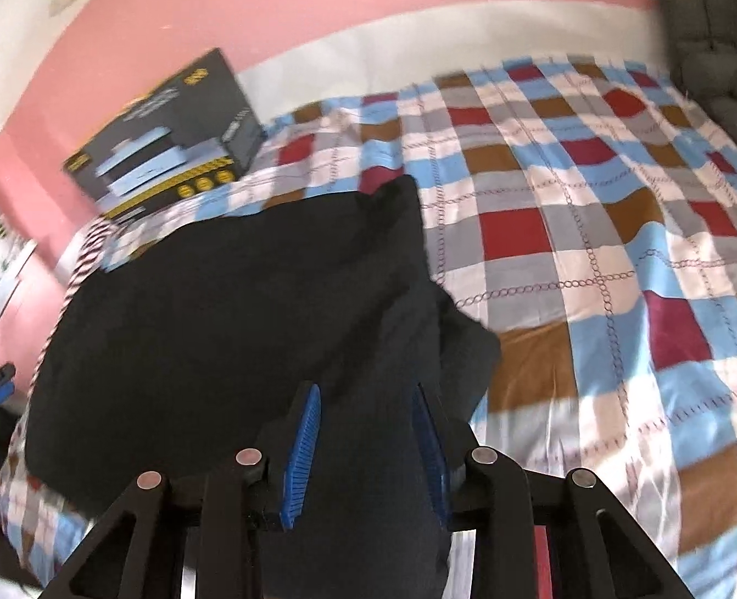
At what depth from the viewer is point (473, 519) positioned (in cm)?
6.3

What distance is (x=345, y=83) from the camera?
62.2 centimetres

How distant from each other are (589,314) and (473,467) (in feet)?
0.770

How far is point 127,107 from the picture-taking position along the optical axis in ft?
1.441

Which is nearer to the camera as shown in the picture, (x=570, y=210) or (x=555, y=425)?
(x=555, y=425)

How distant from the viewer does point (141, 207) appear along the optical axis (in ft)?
2.093

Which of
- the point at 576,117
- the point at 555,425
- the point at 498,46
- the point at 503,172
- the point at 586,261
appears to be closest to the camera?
the point at 555,425

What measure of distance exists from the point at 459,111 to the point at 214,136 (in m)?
0.430

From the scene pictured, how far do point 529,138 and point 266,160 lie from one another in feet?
1.488

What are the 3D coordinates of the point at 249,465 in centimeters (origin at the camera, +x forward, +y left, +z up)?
(7.0, 2.8, -3.9)

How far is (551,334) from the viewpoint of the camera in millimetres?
241

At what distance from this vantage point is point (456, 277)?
0.304 m

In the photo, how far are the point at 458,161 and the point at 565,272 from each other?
0.227m

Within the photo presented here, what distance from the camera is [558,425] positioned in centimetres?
19.5

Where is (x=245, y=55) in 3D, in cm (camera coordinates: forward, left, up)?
(56.3, 26.5, 53.4)

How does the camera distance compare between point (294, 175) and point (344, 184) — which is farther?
point (294, 175)

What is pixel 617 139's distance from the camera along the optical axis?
36.9 cm

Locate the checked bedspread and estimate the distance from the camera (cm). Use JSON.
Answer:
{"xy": [613, 279], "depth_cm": 24.9}
